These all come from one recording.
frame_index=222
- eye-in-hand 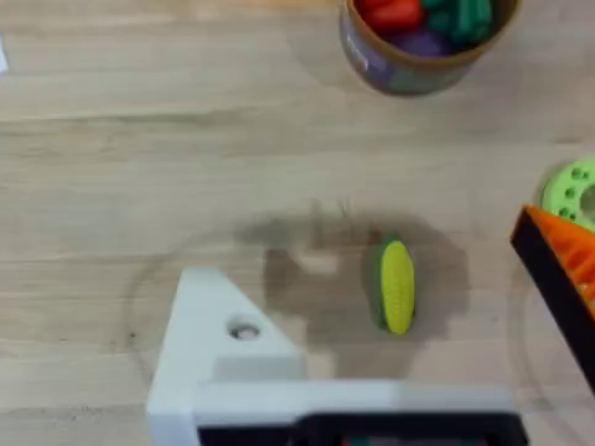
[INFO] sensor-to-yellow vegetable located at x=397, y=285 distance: 16.0 inches
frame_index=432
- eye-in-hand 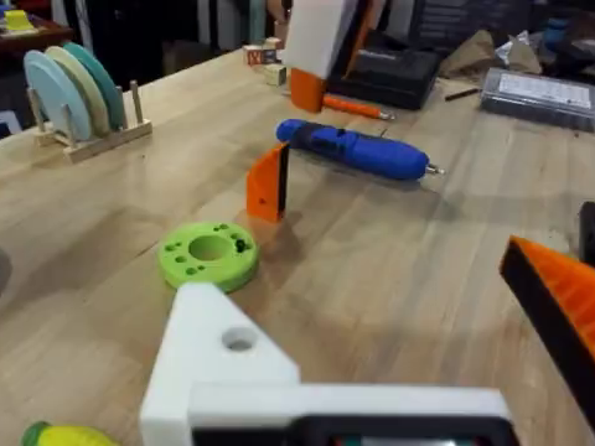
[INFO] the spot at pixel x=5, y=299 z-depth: 14.8 inches
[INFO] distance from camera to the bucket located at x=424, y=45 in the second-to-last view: 16.4 inches
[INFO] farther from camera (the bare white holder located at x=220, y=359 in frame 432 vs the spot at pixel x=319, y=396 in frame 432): the bare white holder located at x=220, y=359 in frame 432
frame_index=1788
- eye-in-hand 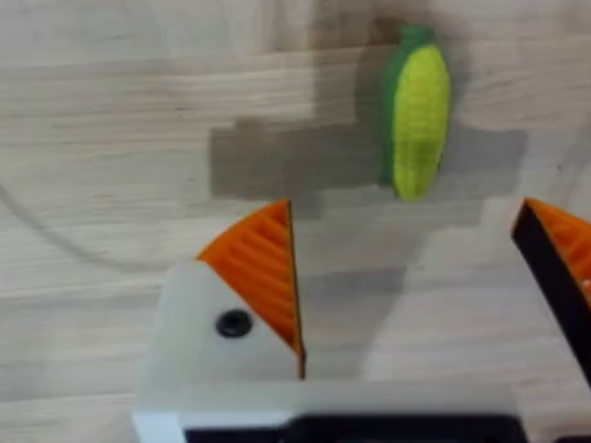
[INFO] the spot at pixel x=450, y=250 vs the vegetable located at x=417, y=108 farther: the spot at pixel x=450, y=250
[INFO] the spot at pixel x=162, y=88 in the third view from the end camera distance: 19.0 inches
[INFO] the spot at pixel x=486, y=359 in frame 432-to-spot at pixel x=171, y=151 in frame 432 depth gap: 9.8 inches
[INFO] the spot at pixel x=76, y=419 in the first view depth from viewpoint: 16.5 inches
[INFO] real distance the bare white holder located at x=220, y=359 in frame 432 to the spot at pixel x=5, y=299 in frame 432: 12.6 inches
